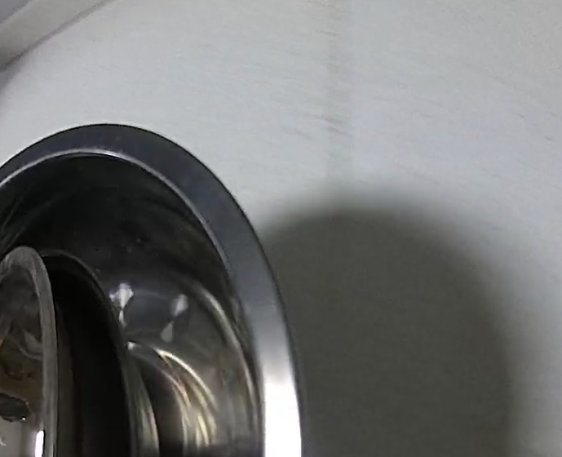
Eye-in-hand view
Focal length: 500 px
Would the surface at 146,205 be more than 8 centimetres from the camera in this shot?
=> Yes
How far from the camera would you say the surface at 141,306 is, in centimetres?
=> Looks like 15.4 centimetres.
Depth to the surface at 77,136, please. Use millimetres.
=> The surface at 77,136 sits about 139 millimetres away.
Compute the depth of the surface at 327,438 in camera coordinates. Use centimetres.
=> Depth: 18.1 centimetres.
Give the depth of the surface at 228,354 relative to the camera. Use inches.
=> It's about 5.3 inches away.
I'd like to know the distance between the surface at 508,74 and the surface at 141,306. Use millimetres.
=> About 200 millimetres, straight-line.
